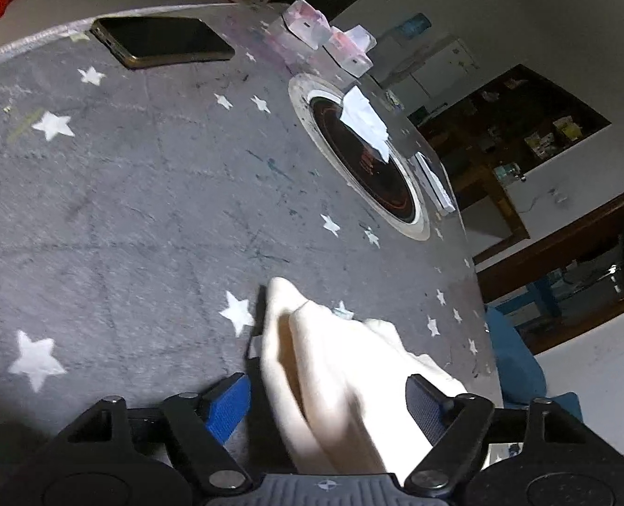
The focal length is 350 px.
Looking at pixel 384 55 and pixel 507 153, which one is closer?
pixel 507 153

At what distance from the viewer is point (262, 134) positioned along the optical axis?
0.307 m

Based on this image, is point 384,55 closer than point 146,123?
No

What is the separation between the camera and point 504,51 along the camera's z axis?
3.690 m

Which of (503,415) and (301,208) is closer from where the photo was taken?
(503,415)

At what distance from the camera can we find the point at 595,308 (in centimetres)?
286.5

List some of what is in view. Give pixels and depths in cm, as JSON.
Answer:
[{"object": "grey star-patterned tablecloth", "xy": [117, 211], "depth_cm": 16.1}, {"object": "white tissue", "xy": [364, 118], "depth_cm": 58.6}, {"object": "phone", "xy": [164, 43], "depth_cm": 25.2}, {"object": "round hotplate", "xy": [364, 164], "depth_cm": 48.3}, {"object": "cream folded garment", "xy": [327, 369], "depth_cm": 15.8}, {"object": "blue seat", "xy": [514, 365], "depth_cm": 117.6}]

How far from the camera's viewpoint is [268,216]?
250 millimetres

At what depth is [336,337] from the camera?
7.04 inches

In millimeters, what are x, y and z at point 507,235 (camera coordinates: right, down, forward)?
(1547, -175, 2466)

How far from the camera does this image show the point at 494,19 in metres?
3.421

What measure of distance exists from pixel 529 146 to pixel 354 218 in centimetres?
352.5

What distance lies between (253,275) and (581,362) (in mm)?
2072

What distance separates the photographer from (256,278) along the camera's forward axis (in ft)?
0.689

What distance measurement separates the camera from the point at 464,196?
3.066 m

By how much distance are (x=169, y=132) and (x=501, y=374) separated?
1.433 metres

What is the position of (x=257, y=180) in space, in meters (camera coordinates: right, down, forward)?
(-0.042, -0.057, 0.264)

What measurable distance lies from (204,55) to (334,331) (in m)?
0.291
